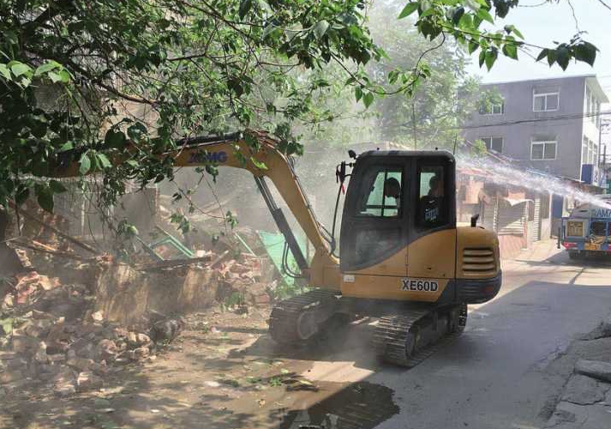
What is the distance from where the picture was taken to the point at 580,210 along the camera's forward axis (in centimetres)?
1802

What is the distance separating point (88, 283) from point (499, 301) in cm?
869

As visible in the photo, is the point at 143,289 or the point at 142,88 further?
the point at 143,289

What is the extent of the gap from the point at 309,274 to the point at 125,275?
119 inches

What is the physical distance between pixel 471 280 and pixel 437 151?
1860 mm

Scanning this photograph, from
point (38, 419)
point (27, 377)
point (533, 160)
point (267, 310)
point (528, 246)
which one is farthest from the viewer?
point (533, 160)

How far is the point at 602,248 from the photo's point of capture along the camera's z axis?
695 inches

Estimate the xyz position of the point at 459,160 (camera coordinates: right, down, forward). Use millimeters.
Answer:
(7240, -2513, 23216)

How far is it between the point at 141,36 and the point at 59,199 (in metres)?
5.54

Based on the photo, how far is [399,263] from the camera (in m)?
6.91

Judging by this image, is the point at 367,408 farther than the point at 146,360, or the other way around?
the point at 146,360

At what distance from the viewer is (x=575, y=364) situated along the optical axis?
630 cm

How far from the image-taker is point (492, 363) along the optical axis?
6.97 metres

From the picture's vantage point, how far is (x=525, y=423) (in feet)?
16.4

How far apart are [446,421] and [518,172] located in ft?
73.0

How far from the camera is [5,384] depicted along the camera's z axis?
18.2 feet

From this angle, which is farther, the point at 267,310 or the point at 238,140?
the point at 267,310

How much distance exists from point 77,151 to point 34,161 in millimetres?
446

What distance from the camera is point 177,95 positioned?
6692mm

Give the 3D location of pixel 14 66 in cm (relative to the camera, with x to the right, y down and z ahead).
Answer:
(-171, -87, 292)

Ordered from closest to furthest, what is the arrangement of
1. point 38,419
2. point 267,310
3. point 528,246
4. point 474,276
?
point 38,419, point 474,276, point 267,310, point 528,246

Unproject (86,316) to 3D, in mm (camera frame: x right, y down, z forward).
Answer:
(-3210, 1492, 7282)

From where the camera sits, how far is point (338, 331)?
8.28 m
